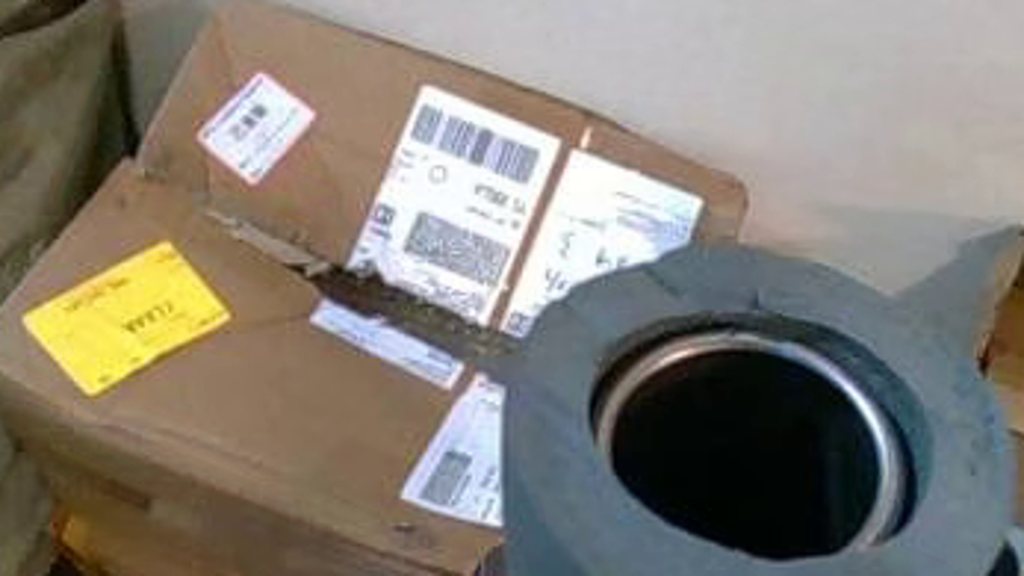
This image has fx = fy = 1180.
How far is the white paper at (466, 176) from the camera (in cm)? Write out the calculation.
Real span ≈ 12.5 cm
Opposite edges: (419, 293), (493, 113)
Apparent span = √((493 - 419)² + (293 - 113)²) = 195 px
Distance = focal length × real span / apparent span = 1180 × 12.5 / 195 = 75.6 cm
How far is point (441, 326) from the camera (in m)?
0.73
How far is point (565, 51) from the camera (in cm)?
71.3
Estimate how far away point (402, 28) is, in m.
0.74
